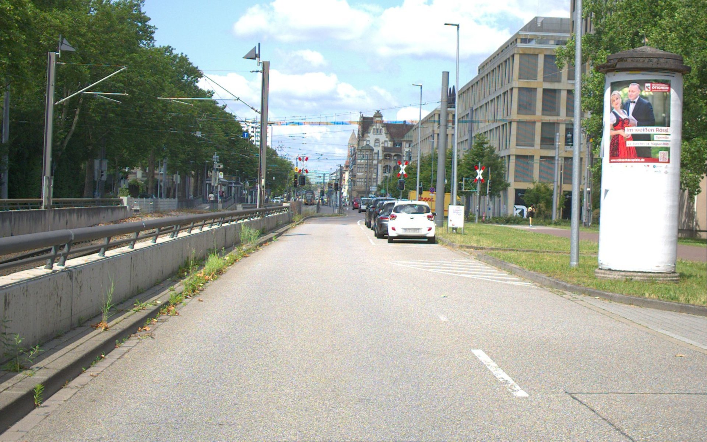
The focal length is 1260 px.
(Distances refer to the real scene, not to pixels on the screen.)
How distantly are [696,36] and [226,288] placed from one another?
112ft

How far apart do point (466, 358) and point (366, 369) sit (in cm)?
147

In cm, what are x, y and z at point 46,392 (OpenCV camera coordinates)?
(-225, 129, 931)

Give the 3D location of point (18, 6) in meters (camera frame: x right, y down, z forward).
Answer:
(-14.63, -9.19, 55.52)

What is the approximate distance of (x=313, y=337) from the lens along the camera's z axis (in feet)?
47.6

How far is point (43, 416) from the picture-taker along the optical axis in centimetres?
899

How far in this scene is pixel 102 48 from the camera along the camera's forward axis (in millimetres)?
79806

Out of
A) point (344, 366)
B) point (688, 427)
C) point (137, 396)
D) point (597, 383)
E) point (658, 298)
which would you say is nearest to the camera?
point (688, 427)

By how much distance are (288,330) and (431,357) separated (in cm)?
289

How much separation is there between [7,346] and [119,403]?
3.31ft

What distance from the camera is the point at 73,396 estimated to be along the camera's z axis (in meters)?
9.96

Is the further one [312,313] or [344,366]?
[312,313]

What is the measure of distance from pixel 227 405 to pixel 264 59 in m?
40.9

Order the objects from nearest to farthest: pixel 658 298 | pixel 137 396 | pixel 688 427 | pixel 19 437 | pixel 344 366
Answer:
pixel 19 437 → pixel 688 427 → pixel 137 396 → pixel 344 366 → pixel 658 298

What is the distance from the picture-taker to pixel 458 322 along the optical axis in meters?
16.4

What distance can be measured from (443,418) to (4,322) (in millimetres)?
3471

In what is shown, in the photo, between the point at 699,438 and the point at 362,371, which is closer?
the point at 699,438

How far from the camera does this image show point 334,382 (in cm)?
1088

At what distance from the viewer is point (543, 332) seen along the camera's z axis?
610 inches

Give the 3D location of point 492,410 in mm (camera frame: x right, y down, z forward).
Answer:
(1064, 1452, 9533)

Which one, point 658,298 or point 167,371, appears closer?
point 167,371

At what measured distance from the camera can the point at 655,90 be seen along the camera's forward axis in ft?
72.7

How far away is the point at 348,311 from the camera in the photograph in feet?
58.0
